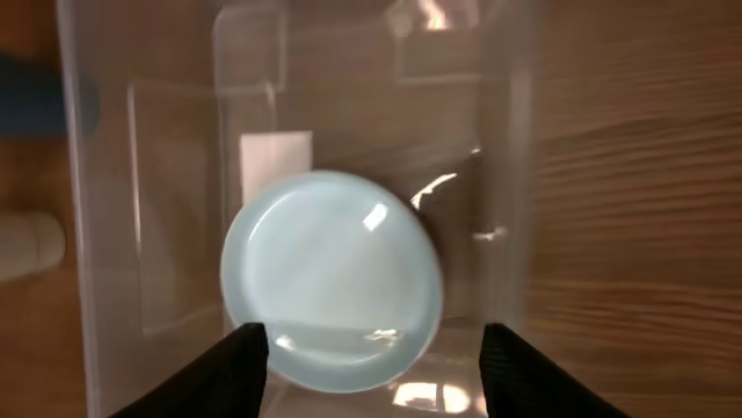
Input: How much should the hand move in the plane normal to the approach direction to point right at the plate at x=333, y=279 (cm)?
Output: left: 3.1; down: 12.1
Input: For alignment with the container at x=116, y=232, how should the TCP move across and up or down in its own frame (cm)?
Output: left: 28.1; down: 12.7
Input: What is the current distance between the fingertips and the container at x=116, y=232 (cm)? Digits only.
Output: 42.5
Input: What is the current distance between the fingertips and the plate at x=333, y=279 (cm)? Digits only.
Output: 23.5
